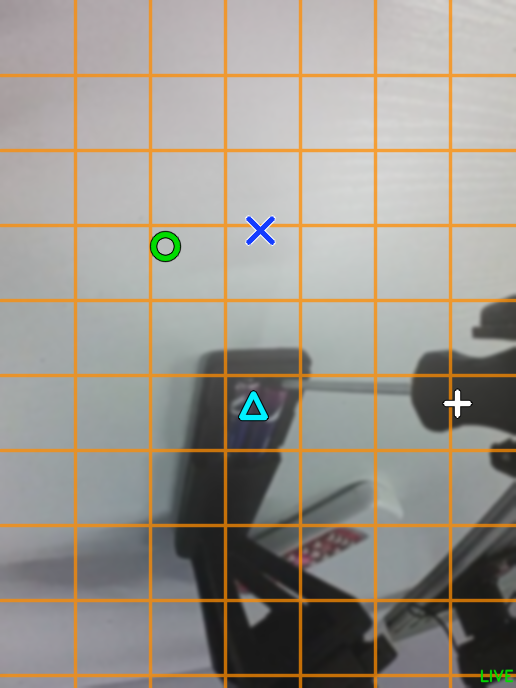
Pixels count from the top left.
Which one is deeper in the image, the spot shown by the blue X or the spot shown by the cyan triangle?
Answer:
the spot shown by the cyan triangle
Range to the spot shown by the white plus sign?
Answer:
about 93mm
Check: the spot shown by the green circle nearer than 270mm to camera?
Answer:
yes
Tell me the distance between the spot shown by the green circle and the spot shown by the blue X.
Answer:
about 27mm
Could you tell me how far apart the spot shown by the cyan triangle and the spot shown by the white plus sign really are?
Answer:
about 97mm
